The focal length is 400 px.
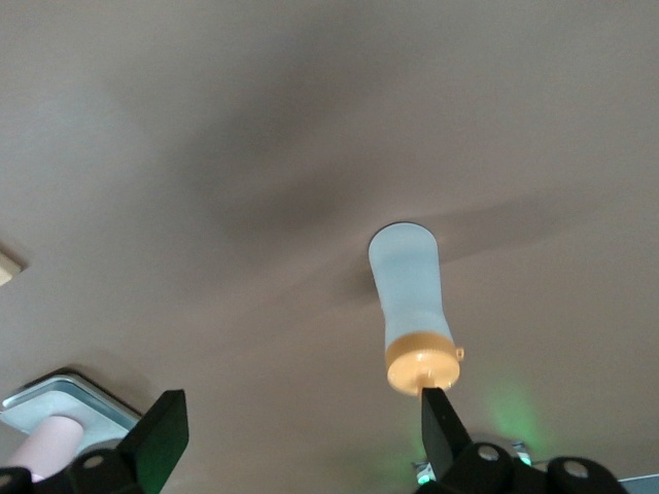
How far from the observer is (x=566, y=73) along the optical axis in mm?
318

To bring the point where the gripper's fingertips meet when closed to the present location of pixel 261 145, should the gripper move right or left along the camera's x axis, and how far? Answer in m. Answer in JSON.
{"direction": "left", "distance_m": 0.054}

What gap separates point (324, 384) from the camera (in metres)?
0.571

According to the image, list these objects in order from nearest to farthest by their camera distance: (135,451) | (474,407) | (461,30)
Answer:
1. (135,451)
2. (461,30)
3. (474,407)

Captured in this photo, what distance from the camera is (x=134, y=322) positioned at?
510 millimetres

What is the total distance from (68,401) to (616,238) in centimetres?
71.7

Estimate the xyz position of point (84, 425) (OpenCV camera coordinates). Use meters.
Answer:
(-0.368, 0.264, 0.588)

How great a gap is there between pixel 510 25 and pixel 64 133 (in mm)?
392

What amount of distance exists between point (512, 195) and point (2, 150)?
1.604ft

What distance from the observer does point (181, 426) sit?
0.145 metres

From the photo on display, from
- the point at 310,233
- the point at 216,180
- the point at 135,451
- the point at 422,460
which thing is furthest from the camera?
the point at 422,460

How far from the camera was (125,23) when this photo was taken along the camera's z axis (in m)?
0.308

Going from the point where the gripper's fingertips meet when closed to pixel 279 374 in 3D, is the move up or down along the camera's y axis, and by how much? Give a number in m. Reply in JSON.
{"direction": "down", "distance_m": 0.117}

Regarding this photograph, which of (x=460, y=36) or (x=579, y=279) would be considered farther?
(x=579, y=279)

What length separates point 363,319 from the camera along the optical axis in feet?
1.614

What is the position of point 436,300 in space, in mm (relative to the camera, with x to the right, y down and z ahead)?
(88, 44, 338)

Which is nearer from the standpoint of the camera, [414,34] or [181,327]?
[414,34]

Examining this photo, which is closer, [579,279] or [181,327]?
[579,279]

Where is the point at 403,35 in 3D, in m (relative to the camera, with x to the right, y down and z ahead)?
(0.055, -0.165, 0.306)

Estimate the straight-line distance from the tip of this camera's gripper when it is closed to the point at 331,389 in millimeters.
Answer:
440

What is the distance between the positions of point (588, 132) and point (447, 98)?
0.427ft

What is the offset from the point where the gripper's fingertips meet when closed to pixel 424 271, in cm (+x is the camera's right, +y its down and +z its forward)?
(9.4, -3.9, 19.6)

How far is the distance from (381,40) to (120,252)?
34.8 centimetres

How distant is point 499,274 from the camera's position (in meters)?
0.443

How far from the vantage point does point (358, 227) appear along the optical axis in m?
0.414

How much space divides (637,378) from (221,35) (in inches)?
25.67

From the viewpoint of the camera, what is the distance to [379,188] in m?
0.387
